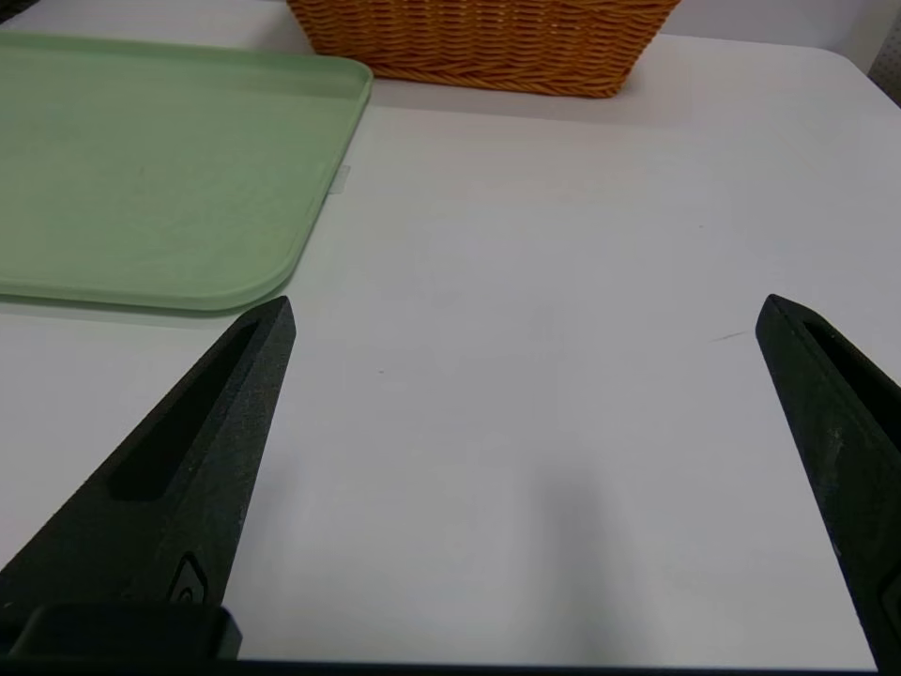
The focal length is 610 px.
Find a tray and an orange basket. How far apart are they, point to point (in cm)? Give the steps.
Tray: at (82, 170), depth: about 33.0 cm
Orange basket: at (486, 43), depth: about 41.2 cm
Gap in the image plane: about 24.8 cm
Depth gap = 41.2 - 33.0 = 8.2 cm
Straight-line distance = sqrt(gap in the image plane^2 + depth gap^2) = sqrt(24.8^2 + 8.2^2) = 26.1 cm
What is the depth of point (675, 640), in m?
0.17
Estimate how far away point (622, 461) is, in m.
0.22
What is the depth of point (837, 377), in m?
0.09
